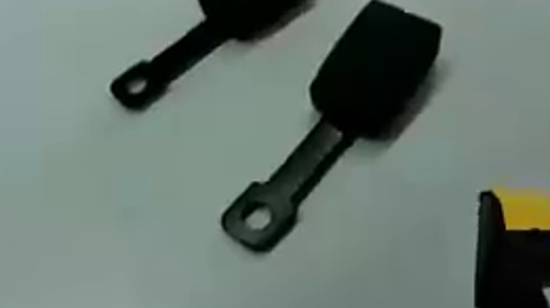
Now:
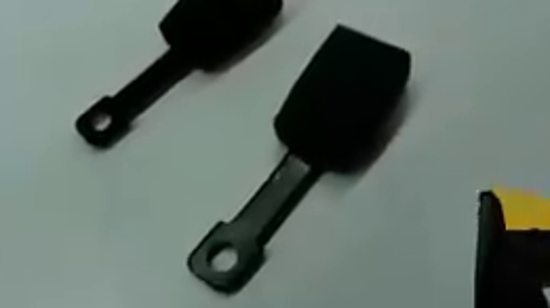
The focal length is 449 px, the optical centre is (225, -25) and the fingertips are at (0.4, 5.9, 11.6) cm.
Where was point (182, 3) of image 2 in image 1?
out of view
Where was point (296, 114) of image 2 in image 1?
[330, 81]
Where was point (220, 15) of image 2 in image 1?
out of view
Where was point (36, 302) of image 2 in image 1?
[61, 262]
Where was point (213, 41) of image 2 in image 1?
[249, 12]
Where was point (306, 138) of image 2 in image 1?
[340, 104]
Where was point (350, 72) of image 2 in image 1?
[384, 43]
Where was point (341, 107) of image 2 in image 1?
[374, 76]
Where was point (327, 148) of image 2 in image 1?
[360, 115]
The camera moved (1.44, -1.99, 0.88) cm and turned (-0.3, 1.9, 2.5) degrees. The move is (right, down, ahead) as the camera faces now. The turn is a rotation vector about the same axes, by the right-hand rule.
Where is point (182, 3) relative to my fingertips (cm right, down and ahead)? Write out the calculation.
Match in image 1: out of view, so can't triangulate
Depth ≈ 29.8 cm
Right of the camera = (x − centre x) × depth ÷ focal length = (182 − 225) × 29.8 ÷ 449 = -2.9 cm
Down from the camera = (y − centre y) × depth ÷ focal length = (3 − (-25)) × 29.8 ÷ 449 = 1.9 cm
From the fingertips = (right, down, depth) − fingertips = (-2.9, 1.9, 29.8) − (0.4, 5.9, 11.6) = (-3.3, -4.0, 18.2) cm
Between the fingers? no
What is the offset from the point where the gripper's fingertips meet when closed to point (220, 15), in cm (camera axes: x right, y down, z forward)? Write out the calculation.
Match in image 1: out of view, so can't triangulate
Depth ≈ 28.3 cm
Right of the camera = (x − centre x) × depth ÷ focal length = (220 − 225) × 28.3 ÷ 449 = -0.3 cm
Down from the camera = (y − centre y) × depth ÷ focal length = (15 − (-25)) × 28.3 ÷ 449 = 2.5 cm
From the fingertips = (right, down, depth) − fingertips = (-0.3, 2.5, 28.3) − (0.4, 5.9, 11.6) = (-0.7, -3.4, 16.7) cm
Between the fingers? no
